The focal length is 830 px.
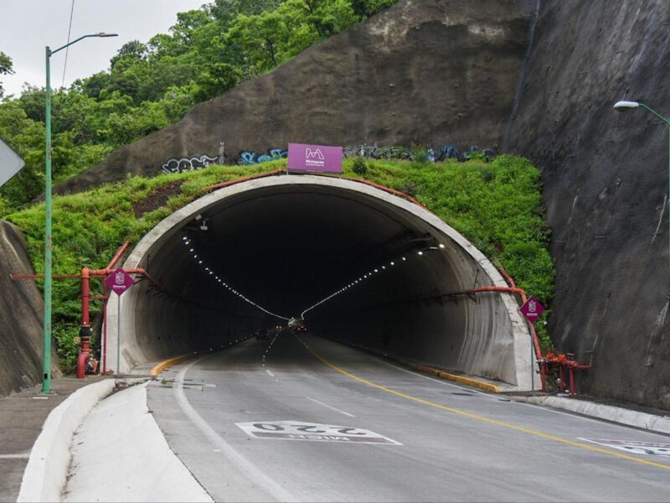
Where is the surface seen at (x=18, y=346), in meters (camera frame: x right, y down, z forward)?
(-8.01, 2.40, 20.92)

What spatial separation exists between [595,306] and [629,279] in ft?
6.03

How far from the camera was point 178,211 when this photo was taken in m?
31.0

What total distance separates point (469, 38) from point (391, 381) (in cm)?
2288

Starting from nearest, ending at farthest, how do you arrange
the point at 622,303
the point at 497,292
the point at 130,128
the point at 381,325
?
1. the point at 622,303
2. the point at 497,292
3. the point at 381,325
4. the point at 130,128

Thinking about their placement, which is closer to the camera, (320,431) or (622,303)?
(320,431)

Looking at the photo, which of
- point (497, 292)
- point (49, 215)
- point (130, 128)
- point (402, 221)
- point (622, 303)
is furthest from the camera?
point (130, 128)

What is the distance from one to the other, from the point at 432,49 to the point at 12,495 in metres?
40.6

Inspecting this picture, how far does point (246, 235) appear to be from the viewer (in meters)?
48.9

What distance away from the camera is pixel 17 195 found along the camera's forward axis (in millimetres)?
52812

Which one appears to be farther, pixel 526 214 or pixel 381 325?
pixel 381 325

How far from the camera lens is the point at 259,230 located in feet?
159

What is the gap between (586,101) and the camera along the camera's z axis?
3291 cm

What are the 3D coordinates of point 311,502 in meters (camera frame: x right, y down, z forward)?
(-0.22, 2.33, 7.68)

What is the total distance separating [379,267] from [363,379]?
1941 centimetres

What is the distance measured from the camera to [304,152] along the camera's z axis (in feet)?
110

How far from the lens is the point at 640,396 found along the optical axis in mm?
20719

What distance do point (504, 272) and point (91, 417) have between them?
59.3ft

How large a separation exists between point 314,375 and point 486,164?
12.9m

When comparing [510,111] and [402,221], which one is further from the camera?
[510,111]

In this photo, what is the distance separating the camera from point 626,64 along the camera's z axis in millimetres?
30453

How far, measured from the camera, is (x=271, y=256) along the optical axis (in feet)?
209

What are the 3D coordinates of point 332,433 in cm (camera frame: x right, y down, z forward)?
(-5, 299, 1360)
